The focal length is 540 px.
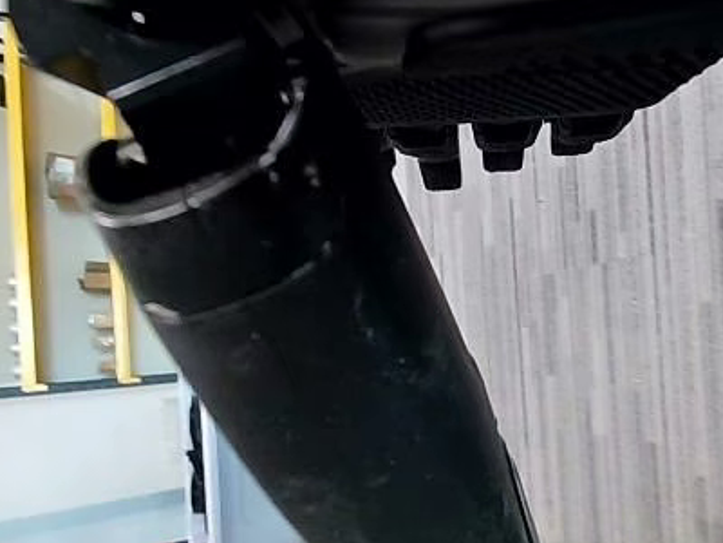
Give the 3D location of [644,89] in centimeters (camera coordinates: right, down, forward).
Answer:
(4.2, -2.7, 7.8)

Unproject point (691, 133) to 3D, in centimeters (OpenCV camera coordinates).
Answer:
(43.9, -18.6, 68.5)

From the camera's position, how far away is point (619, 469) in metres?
0.779

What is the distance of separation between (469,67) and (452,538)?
6.9 centimetres

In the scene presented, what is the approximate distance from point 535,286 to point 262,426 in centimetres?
95.4

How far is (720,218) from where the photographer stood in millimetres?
642

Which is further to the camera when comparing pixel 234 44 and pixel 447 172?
pixel 447 172

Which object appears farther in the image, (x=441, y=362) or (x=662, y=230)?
(x=662, y=230)

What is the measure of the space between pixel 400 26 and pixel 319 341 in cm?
3.8

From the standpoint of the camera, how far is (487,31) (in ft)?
0.212

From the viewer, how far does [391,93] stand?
82 millimetres

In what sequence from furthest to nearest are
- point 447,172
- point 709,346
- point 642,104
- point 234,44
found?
1. point 709,346
2. point 447,172
3. point 642,104
4. point 234,44

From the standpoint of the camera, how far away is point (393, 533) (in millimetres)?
79

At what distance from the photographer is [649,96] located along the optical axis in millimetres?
80

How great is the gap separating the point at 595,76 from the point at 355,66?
33 millimetres

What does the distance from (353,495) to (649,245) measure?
786 millimetres

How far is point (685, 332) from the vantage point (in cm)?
68.1

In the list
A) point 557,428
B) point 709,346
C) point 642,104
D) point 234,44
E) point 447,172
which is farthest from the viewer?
point 557,428

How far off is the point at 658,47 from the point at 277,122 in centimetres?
4.8

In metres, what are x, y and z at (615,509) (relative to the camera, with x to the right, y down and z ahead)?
(0.399, 0.374, 0.784)

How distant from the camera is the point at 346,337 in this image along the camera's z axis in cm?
6.6

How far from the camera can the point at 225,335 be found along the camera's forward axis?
0.216 feet

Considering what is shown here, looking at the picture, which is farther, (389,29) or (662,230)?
(662,230)
